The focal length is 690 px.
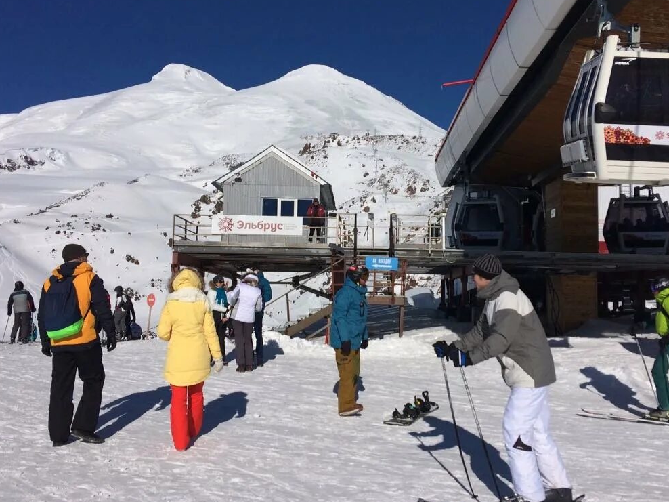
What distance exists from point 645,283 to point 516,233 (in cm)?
473

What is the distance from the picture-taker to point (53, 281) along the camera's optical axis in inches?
247

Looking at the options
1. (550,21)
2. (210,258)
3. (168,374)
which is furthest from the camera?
(210,258)

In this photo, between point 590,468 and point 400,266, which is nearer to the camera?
point 590,468

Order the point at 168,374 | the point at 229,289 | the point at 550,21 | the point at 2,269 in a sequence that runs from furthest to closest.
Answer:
1. the point at 2,269
2. the point at 229,289
3. the point at 550,21
4. the point at 168,374

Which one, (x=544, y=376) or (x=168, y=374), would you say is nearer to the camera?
(x=544, y=376)

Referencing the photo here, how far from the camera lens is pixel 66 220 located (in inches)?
2208

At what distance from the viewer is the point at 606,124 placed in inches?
360

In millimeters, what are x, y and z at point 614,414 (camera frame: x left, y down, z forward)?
(-3719, 2176, 9134)

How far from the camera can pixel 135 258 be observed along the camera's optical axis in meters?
47.0

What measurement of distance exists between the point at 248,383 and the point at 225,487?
573cm

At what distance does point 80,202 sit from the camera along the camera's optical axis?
6489 centimetres

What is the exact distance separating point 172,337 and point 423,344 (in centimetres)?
1120

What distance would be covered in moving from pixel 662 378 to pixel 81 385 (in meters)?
8.00

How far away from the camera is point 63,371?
20.7 ft

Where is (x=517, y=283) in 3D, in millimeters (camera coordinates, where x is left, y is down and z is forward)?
(-1191, 211, 4479)

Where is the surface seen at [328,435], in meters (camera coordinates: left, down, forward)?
(0.07, 1.95, 7.39)

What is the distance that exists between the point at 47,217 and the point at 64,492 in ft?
185

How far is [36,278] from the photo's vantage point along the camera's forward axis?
4287cm

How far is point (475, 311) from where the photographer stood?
2231cm

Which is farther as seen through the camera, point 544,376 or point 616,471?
point 616,471

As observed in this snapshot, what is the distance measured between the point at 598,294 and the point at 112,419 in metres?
20.4

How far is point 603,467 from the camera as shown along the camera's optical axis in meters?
6.16
